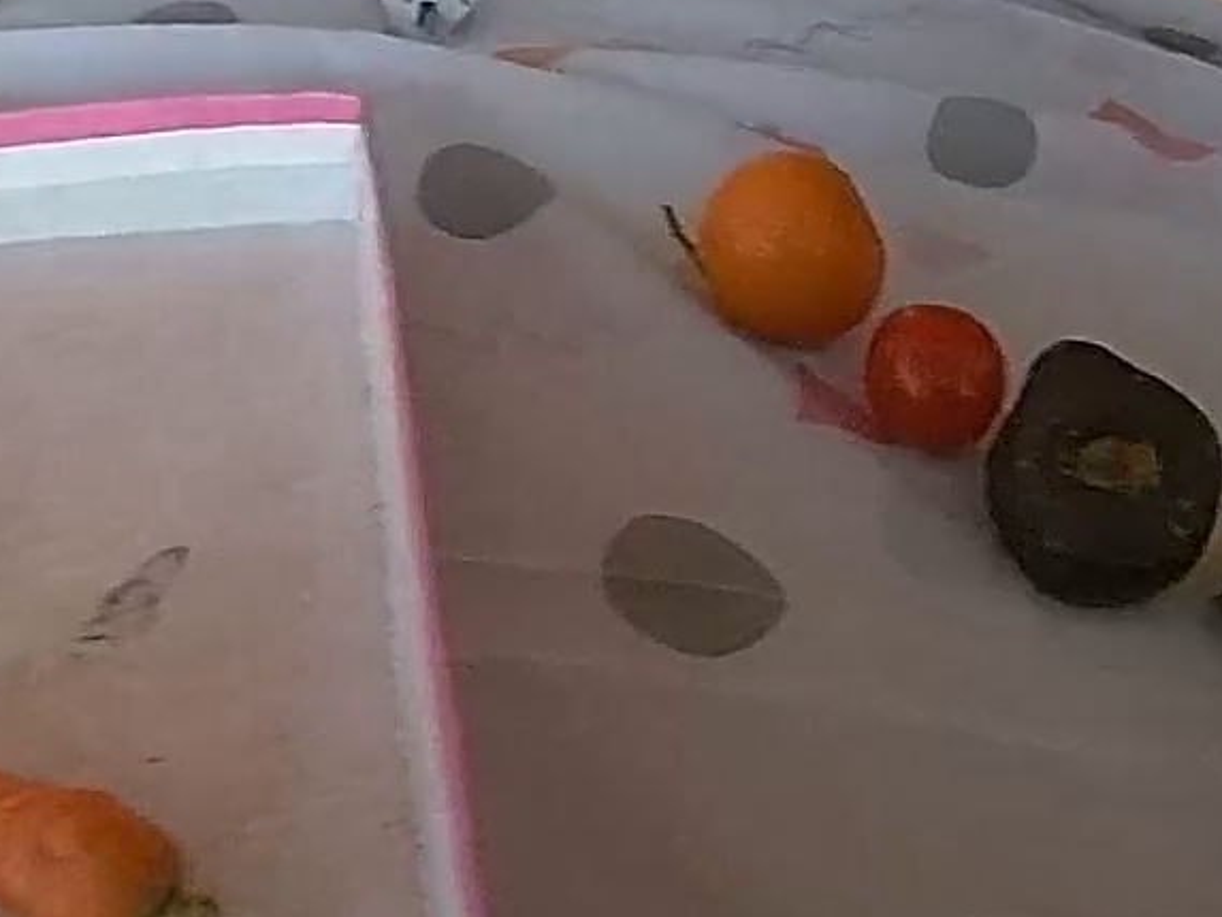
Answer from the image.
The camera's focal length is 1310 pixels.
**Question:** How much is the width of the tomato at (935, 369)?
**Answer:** 0.027 metres

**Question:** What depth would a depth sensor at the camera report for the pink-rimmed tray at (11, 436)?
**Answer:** 0.215 metres

